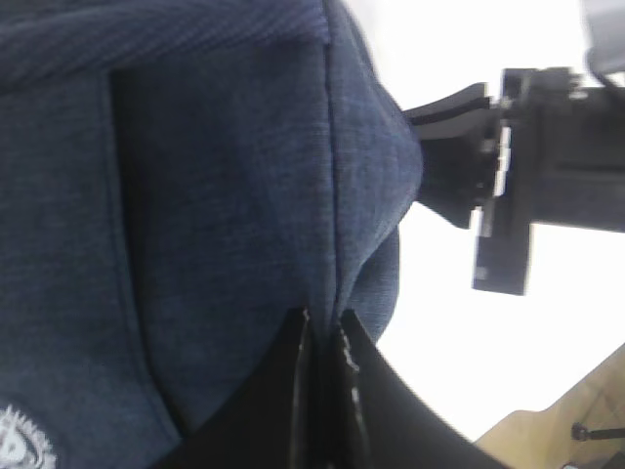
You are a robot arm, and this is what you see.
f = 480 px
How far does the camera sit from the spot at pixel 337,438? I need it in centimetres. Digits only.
9.0

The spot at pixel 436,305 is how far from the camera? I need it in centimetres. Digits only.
44.8

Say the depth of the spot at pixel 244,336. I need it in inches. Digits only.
5.0

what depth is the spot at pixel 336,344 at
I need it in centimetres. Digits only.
9.8

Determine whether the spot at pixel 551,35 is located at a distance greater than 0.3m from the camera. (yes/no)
Yes.

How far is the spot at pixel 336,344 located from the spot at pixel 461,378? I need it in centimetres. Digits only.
41.2

